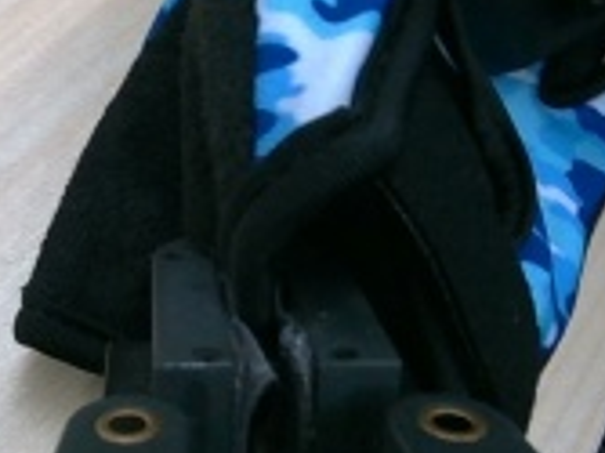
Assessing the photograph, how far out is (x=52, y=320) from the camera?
0.326 ft

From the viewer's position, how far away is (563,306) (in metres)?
0.121

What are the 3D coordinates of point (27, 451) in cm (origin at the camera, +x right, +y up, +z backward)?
(-4.0, -3.3, -10.9)

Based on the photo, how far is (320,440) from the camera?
0.069 m

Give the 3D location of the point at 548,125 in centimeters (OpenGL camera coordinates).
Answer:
(3.8, 1.6, -13.3)

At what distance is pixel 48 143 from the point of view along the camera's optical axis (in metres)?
0.138

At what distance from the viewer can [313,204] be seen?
0.230 feet

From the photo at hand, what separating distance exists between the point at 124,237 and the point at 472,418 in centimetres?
4.8

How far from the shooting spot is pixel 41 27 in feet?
0.497

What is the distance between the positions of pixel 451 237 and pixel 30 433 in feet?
0.227

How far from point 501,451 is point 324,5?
4.5 centimetres

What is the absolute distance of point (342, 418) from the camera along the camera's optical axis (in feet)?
0.227

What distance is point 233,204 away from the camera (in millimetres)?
72

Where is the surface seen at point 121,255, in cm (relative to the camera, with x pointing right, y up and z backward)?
(-2.3, -0.4, -9.6)

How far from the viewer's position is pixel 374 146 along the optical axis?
0.231ft
